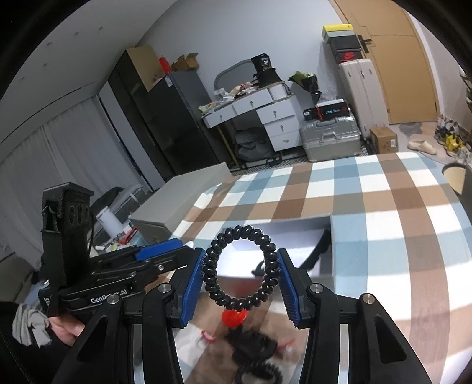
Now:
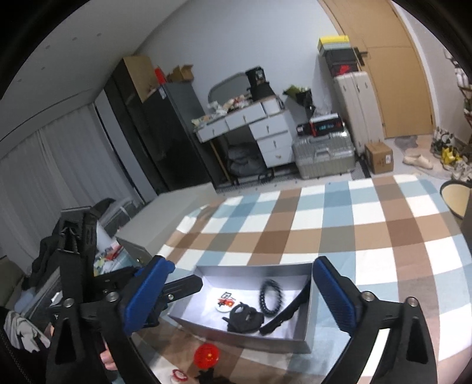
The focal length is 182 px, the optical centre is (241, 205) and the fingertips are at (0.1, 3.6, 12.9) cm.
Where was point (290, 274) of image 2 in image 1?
[310, 228]
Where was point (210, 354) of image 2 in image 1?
[237, 312]
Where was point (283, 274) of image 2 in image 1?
[303, 229]
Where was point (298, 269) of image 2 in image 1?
[318, 223]
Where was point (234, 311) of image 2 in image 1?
[260, 267]
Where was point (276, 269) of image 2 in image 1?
[297, 226]
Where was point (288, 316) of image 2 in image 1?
[309, 266]
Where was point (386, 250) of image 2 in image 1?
[392, 212]
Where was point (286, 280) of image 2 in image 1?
[306, 235]
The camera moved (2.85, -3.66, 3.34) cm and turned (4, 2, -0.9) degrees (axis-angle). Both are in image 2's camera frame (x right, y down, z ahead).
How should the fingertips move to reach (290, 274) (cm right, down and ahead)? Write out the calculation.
In image 1: (310, 228)
Lens distortion: too large to triangulate
Depth ≈ 21.8 cm
Right of the camera ≈ 6.4 cm
Down from the camera ≈ 8.9 cm
From the fingertips = (right, down, depth) - fingertips = (6.4, 8.9, 21.8) - (0.1, 3.6, 12.9) = (6.3, 5.3, 8.9) cm
Would the fingertips close on that exact spot? no
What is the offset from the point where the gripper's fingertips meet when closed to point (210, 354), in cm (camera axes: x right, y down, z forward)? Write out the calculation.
In image 1: (237, 312)
Lens distortion: too large to triangulate
Depth ≈ 18.4 cm
Right of the camera ≈ -4.3 cm
Down from the camera ≈ 20.3 cm
From the fingertips = (right, down, depth) - fingertips = (-4.3, 20.3, 18.4) - (0.1, 3.6, 12.9) = (-4.4, 16.7, 5.5) cm
Would the fingertips close on that exact spot? no
